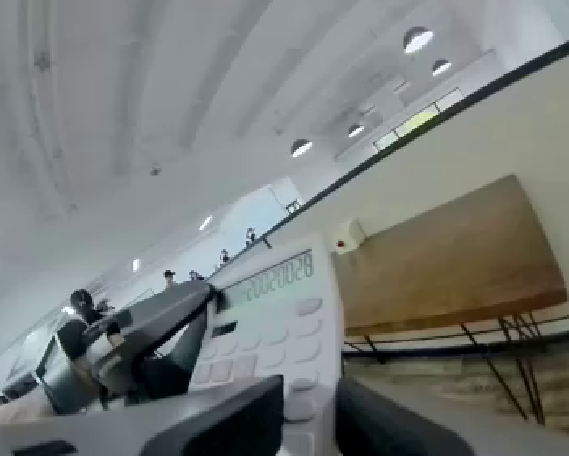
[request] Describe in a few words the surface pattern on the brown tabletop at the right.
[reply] Brown wood grain
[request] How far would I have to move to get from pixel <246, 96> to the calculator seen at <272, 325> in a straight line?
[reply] 4.93 m
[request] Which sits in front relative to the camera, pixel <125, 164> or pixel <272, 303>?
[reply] pixel <272, 303>
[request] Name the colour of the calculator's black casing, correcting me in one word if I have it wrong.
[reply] White
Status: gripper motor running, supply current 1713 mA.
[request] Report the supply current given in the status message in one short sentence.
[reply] The supply current is 1713 mA.
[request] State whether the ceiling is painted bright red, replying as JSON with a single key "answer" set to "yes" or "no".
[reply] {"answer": "no"}
